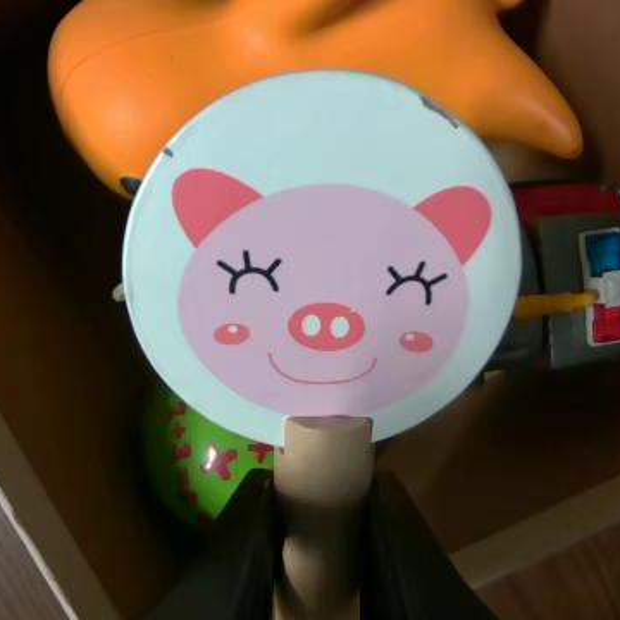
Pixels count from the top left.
[INFO] object width the round pig-face paddle: 2.3 inches
[INFO] estimated 3D distance, the orange toy at (152, 57) to the round pig-face paddle at (324, 241): 3.7 inches
